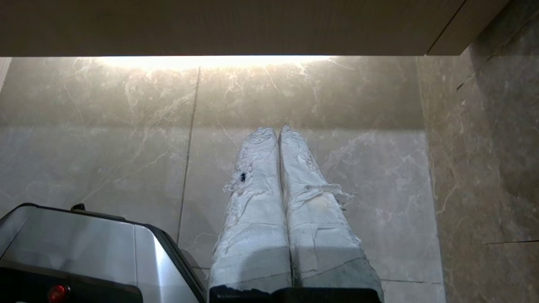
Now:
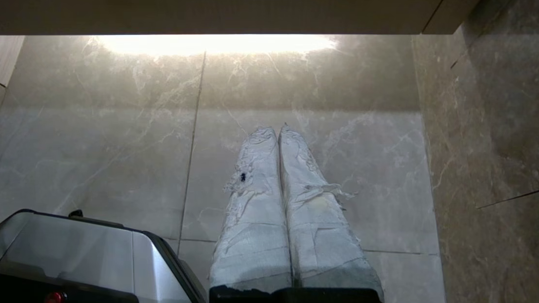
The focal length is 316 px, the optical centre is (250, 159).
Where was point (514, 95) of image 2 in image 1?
[526, 131]
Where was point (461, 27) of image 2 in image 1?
[468, 48]
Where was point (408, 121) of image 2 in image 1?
[411, 140]
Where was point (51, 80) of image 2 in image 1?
[41, 97]
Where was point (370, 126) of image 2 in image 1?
[371, 146]
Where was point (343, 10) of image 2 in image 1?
[343, 33]
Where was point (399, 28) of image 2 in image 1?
[402, 49]
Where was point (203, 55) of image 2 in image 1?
[198, 70]
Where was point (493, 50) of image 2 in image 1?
[503, 78]
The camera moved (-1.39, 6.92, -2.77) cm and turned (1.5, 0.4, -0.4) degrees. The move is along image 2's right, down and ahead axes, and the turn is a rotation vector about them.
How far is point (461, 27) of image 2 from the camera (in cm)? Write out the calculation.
In image 1: (468, 48)
Lens distortion: small
Corrected for the turn = (468, 48) rotated by (-1.5, -0.4, 0.4) degrees = (464, 59)
Parallax in y = 59 - 27 = 32 px
Pixels from centre = 59 - 159 = -100 px
Depth = (focal length · move down - pixels from centre · move ahead) / parallax = (316 · 6.92 - (-100) · (-2.77)) / 32 = (2186.72 - 277) / 32 = 1909.72 / 32 = 59.7 cm
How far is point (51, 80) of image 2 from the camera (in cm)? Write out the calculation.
In image 1: (41, 97)
Lens distortion: small
Corrected for the turn = (41, 97) rotated by (-1.5, -0.4, 0.4) degrees = (39, 104)
Parallax in y = 104 - 80 = 24 px
Pixels from centre = 104 - 159 = -55 px
Depth = (focal length · move down - pixels from centre · move ahead) / parallax = (316 · 6.92 - (-55) · (-2.77)) / 24 = (2186.72 - 152.35) / 24 = 2034.37 / 24 = 84.8 cm
